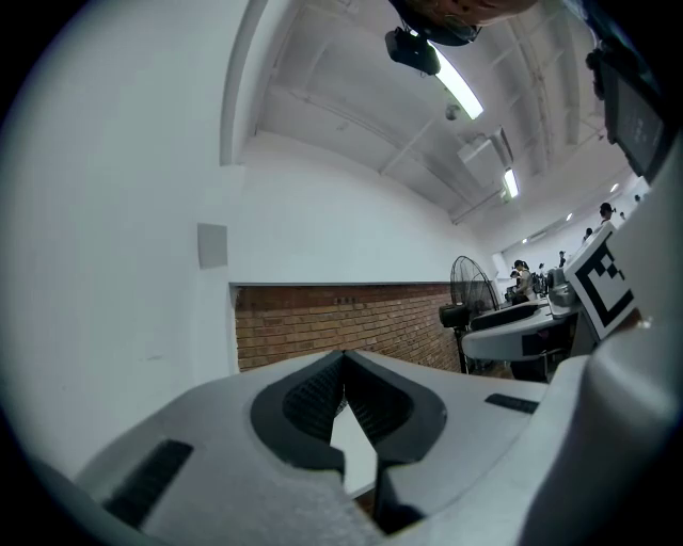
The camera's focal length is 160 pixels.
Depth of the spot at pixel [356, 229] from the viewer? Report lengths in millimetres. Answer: Its depth is about 1422 millimetres.
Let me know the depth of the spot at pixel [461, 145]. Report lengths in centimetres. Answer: Estimated at 182.9 centimetres.
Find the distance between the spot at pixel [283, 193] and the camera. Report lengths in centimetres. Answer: Its depth is about 117.2 centimetres.
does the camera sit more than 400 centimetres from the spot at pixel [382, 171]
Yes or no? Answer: no
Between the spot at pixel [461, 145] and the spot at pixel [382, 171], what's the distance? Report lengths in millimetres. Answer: Close to 1441 millimetres.
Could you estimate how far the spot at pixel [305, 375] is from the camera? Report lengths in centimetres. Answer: It's 7.3 centimetres away.
